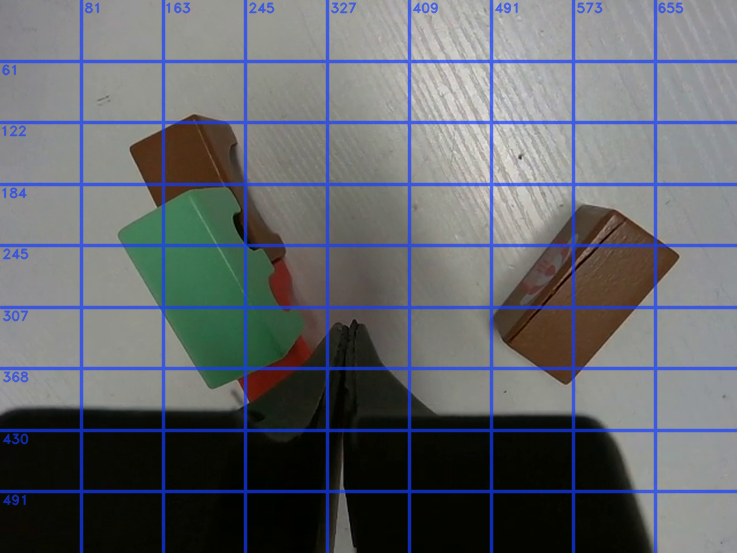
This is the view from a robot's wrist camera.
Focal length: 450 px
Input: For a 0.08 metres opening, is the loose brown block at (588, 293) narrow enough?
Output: Yes
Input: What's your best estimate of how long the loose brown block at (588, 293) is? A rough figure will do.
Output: 0.06 metres
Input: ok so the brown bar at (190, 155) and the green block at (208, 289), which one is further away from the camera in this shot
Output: The brown bar
